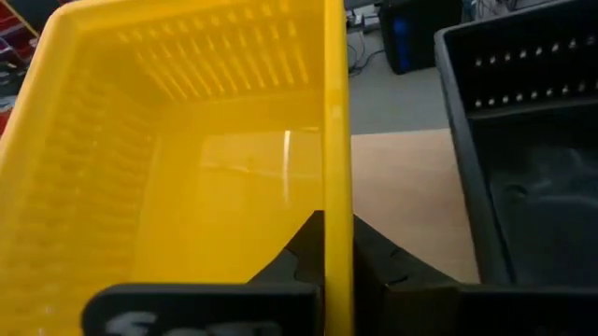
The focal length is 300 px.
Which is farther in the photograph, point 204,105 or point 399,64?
point 399,64

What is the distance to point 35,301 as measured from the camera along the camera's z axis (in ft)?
0.345

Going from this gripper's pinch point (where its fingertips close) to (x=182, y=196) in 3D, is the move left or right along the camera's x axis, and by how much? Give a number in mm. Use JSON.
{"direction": "left", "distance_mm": 70}

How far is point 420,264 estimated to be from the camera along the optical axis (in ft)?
0.212

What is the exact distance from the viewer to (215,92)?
16.5 cm

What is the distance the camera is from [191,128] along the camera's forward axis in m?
0.164

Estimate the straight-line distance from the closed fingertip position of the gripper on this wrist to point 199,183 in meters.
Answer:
0.076

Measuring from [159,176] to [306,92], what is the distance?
0.294ft

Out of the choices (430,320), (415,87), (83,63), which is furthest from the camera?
(415,87)

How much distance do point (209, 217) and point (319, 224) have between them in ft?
0.245

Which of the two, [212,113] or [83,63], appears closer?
[83,63]

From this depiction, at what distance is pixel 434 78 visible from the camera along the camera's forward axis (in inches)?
81.06

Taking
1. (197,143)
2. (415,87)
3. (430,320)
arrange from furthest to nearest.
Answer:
(415,87)
(197,143)
(430,320)

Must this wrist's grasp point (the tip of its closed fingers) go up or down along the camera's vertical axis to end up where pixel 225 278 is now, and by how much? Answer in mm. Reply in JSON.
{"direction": "down", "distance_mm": 30}

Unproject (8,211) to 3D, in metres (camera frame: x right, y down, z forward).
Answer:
(-0.098, 0.014, 0.100)

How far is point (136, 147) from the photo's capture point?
5.96 inches

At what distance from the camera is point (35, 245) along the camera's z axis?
0.106 meters

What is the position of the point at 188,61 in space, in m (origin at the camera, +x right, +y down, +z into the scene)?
(-0.055, -0.054, 0.148)

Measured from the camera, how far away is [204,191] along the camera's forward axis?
15.1cm

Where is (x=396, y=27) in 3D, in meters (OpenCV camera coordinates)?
(0.665, -0.984, 2.068)

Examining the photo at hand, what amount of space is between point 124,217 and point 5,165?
0.163ft

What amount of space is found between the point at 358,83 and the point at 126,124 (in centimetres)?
235.9

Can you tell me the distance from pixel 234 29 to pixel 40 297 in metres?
0.129

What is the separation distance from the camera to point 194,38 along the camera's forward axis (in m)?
0.137

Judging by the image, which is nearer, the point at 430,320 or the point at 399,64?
the point at 430,320

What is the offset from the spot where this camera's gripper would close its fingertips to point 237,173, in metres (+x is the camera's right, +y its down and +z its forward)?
(-0.042, -0.017, 0.043)

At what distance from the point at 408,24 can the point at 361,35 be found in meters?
0.998
